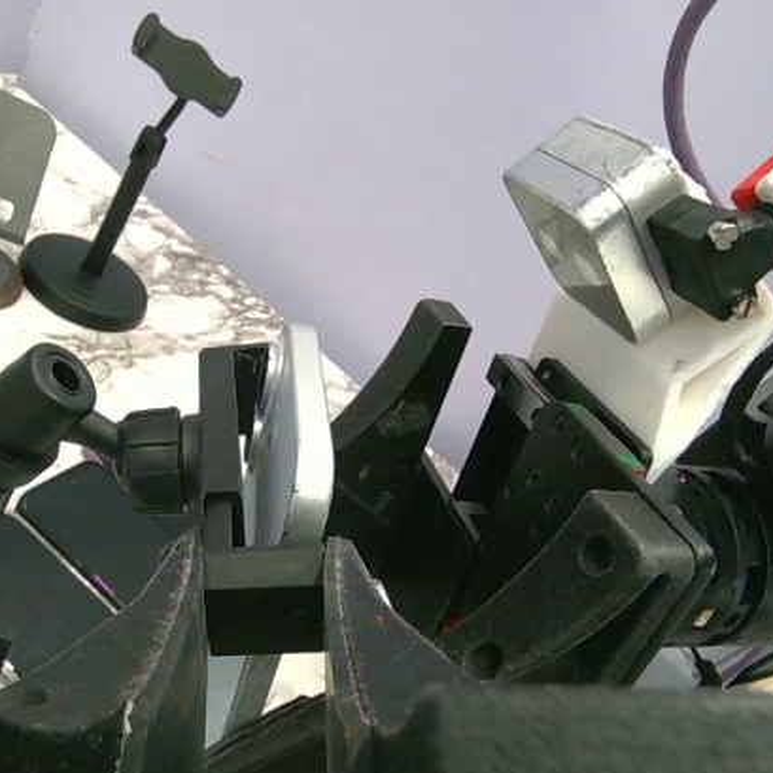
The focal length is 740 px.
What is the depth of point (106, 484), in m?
0.492
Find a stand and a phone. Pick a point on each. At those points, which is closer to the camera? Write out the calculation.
Stand: pixel (78, 278), depth ≈ 62.1 cm
Phone: pixel (288, 458), depth ≈ 14.6 cm
Depths: 14.6 < 62.1
Closer: phone
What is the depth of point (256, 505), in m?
0.160
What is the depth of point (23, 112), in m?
0.518
